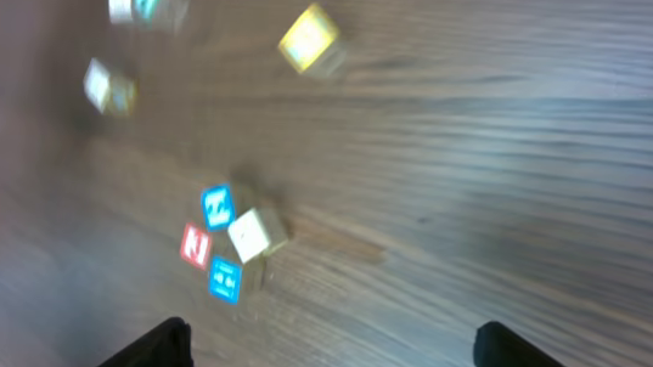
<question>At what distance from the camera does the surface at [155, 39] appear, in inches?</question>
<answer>approximately 15.2 inches</answer>
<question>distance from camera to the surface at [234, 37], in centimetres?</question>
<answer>approximately 33.9 centimetres</answer>
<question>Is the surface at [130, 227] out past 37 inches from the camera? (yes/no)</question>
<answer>no</answer>
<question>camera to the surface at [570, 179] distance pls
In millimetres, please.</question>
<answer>approximately 224 millimetres</answer>
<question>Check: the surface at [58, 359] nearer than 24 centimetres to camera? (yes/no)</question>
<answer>no</answer>
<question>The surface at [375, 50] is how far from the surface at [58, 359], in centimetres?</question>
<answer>approximately 52.1 centimetres</answer>
